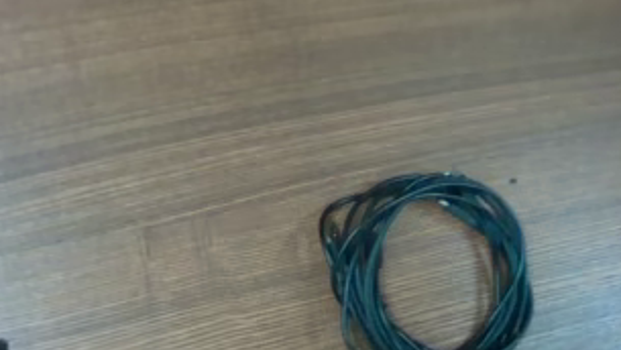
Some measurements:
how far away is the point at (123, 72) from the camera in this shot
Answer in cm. 41.1 centimeters.
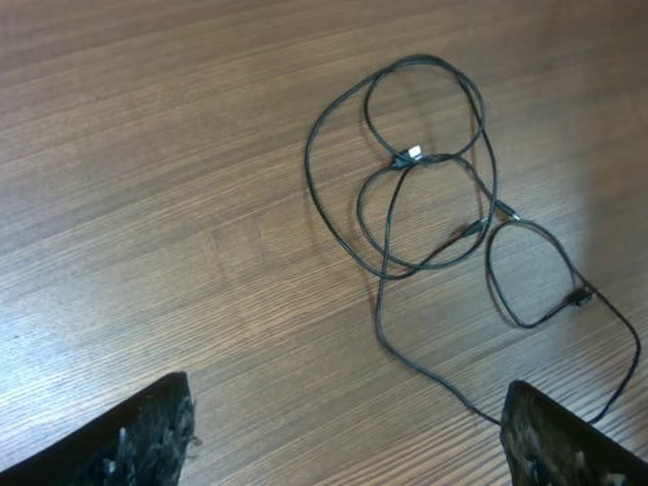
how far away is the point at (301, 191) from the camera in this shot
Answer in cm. 39.0 centimeters.
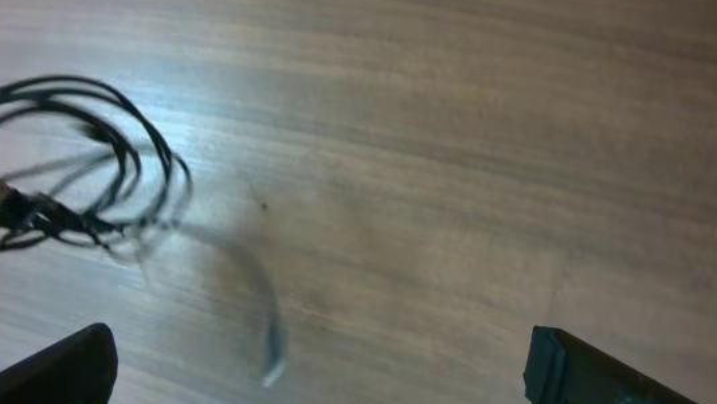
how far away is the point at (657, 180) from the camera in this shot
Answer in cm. 33.4 centimeters.
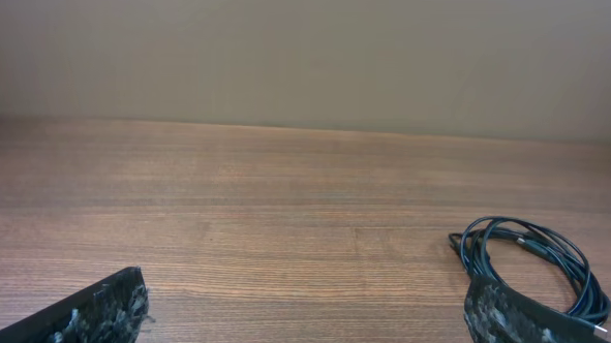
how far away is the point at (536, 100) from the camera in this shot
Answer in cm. 61.5 centimeters.
